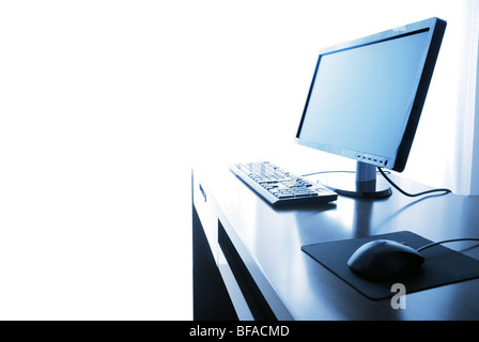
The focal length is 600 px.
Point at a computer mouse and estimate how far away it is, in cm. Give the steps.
Location: (385, 260)
Endpoints: (348, 260), (423, 259)
Size in pixels = √((423 - 348)² + (260 - 259)²) = 75 px
Physical size ≈ 12.3 cm
Distance from the camera = focal length × physical size / size in pixels = 600 × 12.3 / 75 = 98.4 cm
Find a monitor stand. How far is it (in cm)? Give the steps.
Location: (356, 182)
Endpoints: (318, 179), (390, 188)
Size in pixels = √((390 - 318)² + (188 - 179)²) = 73 px
Physical size ≈ 18.2 cm
Distance from the camera = focal length × physical size / size in pixels = 600 × 18.2 / 73 = 149.6 cm
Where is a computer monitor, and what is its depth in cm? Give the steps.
Location: (371, 99)
Endpoints: (326, 185), (414, 22)
Size in pixels = √((414 - 326)² + (185 - 22)²) = 185 px
Physical size ≈ 42.7 cm
Distance from the camera = focal length × physical size / size in pixels = 600 × 42.7 / 185 = 138.5 cm
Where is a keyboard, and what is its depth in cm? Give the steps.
Location: (281, 185)
Endpoints: (230, 168), (335, 200)
Size in pixels = √((335 - 230)² + (200 - 168)²) = 110 px
Physical size ≈ 26.0 cm
Distance from the camera = focal length × physical size / size in pixels = 600 × 26.0 / 110 = 141.8 cm
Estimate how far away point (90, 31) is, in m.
1.970
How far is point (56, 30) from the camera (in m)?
1.946
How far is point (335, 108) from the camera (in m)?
1.531
